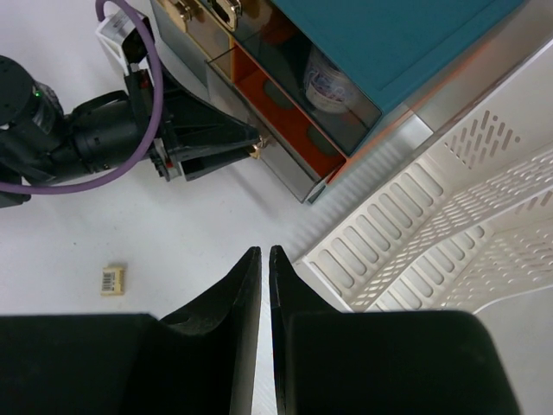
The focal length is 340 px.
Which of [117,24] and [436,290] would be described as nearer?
[117,24]

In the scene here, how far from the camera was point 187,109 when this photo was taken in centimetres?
30.1

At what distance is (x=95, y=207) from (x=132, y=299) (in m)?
0.12

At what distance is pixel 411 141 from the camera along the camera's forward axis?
50.3cm

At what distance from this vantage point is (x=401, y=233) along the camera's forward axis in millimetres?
458

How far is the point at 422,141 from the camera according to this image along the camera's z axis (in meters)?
0.50

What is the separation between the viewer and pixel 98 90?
18.19 inches

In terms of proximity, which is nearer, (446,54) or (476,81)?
(446,54)

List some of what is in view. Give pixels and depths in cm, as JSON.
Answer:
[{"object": "file rack", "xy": [432, 216], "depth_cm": 46.4}]

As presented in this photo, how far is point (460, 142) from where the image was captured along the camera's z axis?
42.9cm

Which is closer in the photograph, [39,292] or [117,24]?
[117,24]

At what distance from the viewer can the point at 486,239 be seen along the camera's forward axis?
47.1cm

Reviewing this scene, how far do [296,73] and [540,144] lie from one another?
0.27 metres

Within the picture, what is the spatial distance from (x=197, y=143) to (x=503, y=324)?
0.930ft

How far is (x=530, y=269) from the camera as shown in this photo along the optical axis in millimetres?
346

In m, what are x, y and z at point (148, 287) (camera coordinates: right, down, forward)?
(-0.154, 0.092, 0.403)

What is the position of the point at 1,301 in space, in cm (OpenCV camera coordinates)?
(-31.1, 10.3, 37.9)

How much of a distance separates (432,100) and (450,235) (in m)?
0.21
